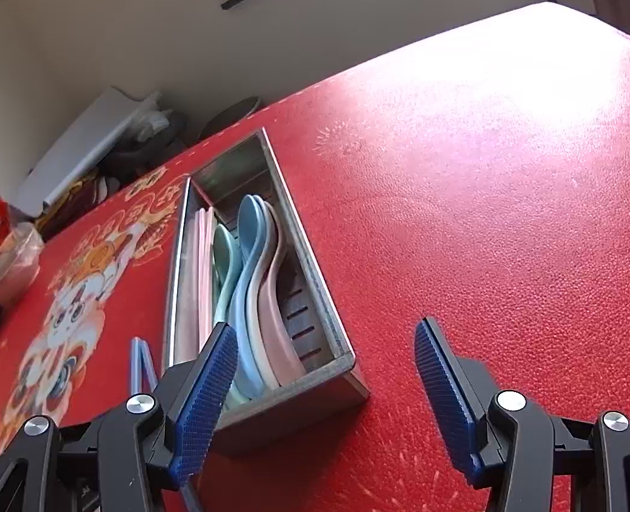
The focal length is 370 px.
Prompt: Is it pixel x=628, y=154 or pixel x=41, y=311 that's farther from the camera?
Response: pixel x=41, y=311

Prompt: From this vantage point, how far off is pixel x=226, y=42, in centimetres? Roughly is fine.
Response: 107 centimeters

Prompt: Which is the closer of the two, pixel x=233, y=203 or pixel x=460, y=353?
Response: pixel x=460, y=353

